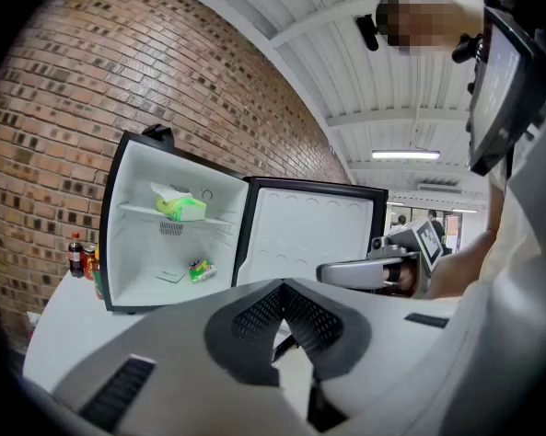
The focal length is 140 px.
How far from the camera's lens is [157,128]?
0.33m

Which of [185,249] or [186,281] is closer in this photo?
[186,281]

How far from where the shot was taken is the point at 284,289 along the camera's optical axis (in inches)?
4.02

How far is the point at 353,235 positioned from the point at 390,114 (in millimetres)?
2024

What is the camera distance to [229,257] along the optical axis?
1.414 ft

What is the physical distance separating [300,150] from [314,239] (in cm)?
126.3

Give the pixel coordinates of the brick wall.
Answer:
(67, 116)

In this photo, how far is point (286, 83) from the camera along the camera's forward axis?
99.2 centimetres

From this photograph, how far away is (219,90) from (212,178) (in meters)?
0.64

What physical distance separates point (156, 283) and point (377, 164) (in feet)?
10.67

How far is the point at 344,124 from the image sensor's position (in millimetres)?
1542

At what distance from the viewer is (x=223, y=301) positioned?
0.224 ft

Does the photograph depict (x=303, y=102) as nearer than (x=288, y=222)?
No

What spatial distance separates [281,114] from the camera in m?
1.02

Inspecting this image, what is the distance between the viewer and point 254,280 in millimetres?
397

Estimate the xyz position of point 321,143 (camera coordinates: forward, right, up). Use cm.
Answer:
(171.3, 67.6, 104.1)

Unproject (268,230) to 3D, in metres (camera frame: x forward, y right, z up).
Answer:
(0.399, -0.013, -0.036)

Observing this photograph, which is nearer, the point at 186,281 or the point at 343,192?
the point at 343,192
